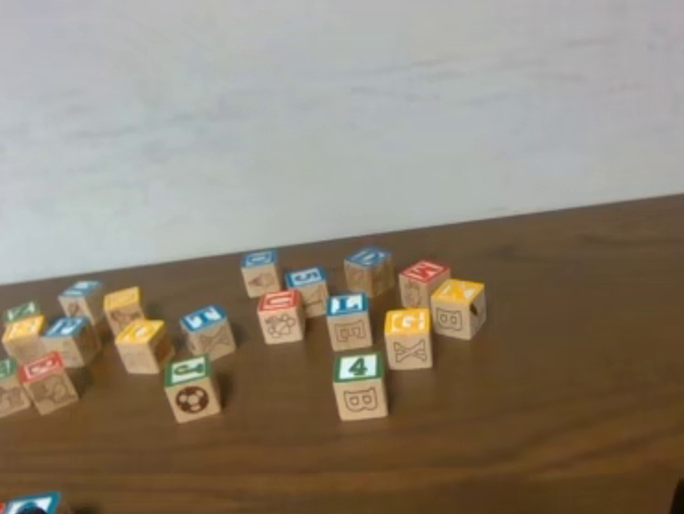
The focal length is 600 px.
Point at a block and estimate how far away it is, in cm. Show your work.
Pixel: (361, 398)
Endpoints: (357, 353), (362, 417)
Span in pixels = sqrt((362 - 357)^2 + (417 - 353)^2) = 64 px
Physical span: about 4.0 cm
Depth = focal length * physical span / span in pixels = 600 * 4.0 / 64 = 37.5 cm
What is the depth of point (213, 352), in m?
0.458
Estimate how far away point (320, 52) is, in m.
0.536
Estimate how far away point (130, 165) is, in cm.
59.4
